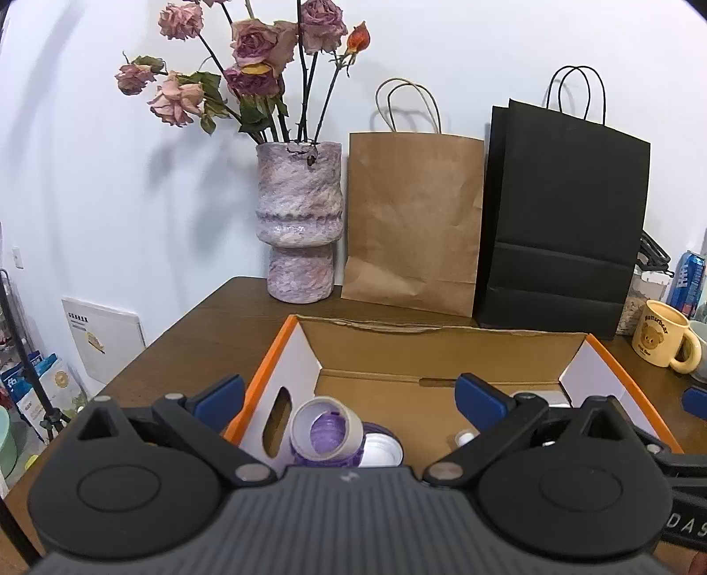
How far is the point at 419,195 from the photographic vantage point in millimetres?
469

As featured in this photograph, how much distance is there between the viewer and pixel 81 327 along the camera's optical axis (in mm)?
839

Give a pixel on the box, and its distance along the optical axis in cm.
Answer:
(442, 349), 33.3 cm

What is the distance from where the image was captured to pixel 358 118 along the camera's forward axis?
0.494m

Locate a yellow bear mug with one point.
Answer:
[663, 338]

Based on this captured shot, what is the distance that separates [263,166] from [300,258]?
0.148 meters

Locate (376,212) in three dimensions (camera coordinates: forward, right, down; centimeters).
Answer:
(49.9, 3.8, -12.8)

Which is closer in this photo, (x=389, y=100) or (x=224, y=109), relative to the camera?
(x=224, y=109)

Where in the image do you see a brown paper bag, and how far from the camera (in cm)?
[413, 220], 48.1 cm

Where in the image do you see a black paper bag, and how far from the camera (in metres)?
[561,212], 0.389 metres

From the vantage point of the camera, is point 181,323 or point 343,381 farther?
point 181,323

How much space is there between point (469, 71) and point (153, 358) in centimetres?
63.2

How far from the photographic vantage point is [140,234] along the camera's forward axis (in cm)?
66.2

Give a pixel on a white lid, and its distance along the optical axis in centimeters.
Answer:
(382, 448), 23.8 centimeters

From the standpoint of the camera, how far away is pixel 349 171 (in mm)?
502

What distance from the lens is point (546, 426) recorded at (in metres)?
0.081

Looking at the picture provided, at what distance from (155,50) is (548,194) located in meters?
0.813

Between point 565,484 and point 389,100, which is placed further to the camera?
point 389,100

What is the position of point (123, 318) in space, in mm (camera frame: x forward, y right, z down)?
(768, -642, 65)

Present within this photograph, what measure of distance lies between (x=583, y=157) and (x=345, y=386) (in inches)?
17.56

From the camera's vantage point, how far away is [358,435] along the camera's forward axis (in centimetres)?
20.5

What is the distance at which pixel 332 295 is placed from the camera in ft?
1.820

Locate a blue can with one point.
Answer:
[689,283]
